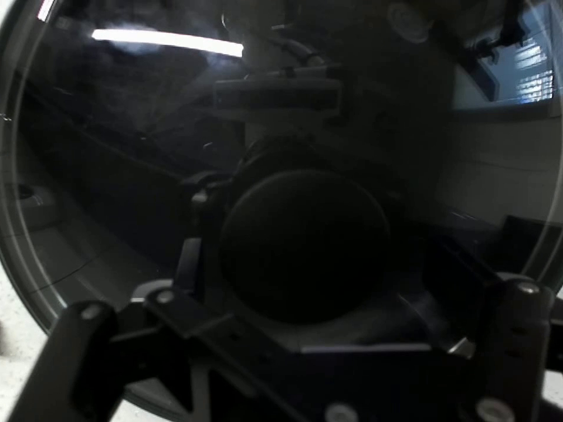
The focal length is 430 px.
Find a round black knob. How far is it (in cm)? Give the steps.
Position in the image: (304, 246)
Opposite edges: (264, 313), (340, 176)
Apparent span = sqrt((340 - 264)^2 + (313 - 176)^2) = 157 px
Physical span ≈ 5.4 cm
Distance from the camera = focal length * physical span / apparent span = 430 * 5.4 / 157 = 14.8 cm
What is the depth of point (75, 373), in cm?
8.6
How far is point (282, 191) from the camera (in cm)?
14.2
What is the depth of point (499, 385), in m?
0.07
